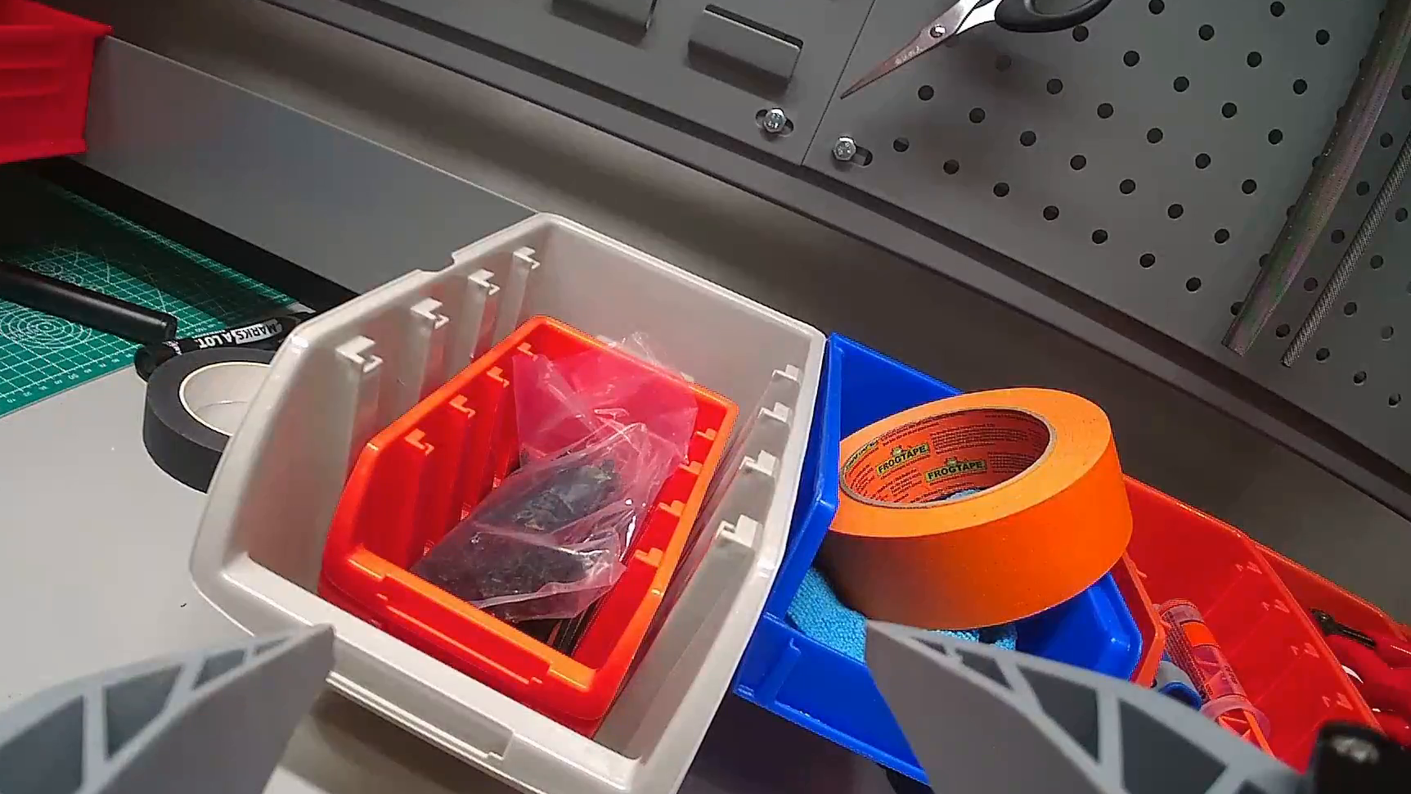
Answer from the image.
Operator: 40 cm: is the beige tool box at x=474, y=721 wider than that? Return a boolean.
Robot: False
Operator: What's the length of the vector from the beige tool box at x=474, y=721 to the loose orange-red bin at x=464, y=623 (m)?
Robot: 0.037
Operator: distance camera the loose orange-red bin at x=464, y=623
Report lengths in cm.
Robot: 24.2
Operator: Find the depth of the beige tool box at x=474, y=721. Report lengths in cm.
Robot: 21.1
